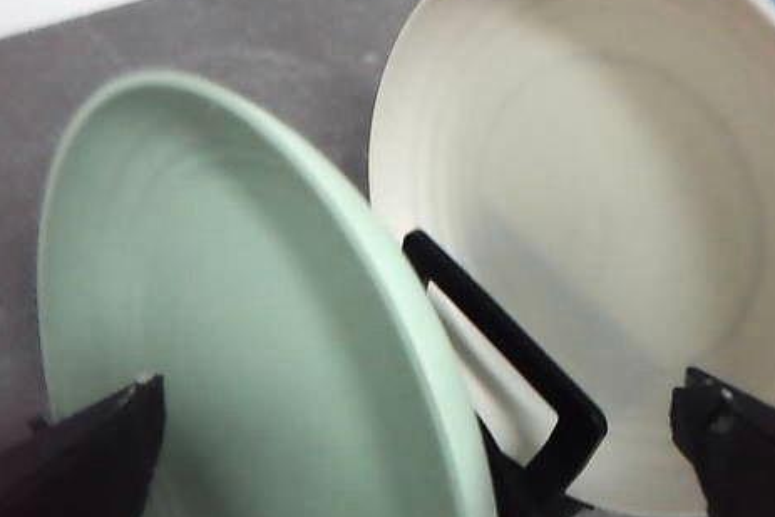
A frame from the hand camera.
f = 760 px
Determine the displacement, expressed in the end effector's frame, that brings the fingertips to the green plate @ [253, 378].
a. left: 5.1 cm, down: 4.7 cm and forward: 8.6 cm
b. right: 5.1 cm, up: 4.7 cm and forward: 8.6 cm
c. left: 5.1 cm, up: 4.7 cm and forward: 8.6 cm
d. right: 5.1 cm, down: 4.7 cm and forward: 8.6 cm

a

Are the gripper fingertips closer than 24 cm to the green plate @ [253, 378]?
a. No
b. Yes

b

